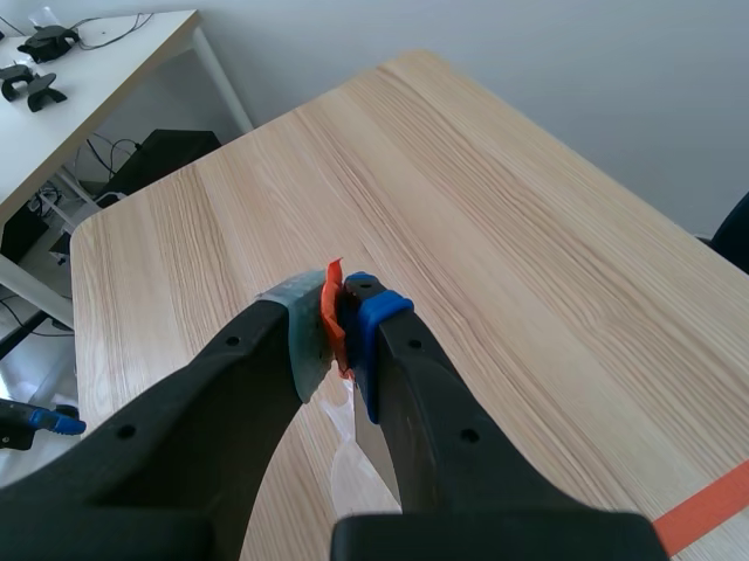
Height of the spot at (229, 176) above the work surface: 0 mm
